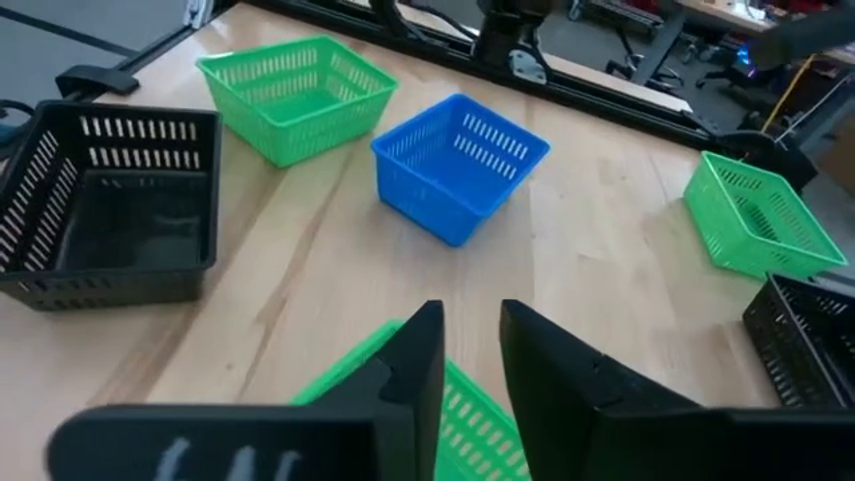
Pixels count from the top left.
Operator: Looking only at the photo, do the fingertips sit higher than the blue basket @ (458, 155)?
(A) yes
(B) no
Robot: B
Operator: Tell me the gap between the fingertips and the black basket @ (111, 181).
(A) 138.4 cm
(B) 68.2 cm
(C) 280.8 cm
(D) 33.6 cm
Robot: D
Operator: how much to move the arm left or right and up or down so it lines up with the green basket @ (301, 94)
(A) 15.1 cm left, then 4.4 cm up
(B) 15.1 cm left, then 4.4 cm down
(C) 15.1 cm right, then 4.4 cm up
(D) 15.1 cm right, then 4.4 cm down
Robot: A
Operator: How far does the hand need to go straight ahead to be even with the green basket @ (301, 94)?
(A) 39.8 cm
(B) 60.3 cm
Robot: A
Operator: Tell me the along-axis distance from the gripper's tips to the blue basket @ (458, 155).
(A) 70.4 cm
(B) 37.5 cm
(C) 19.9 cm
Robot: B
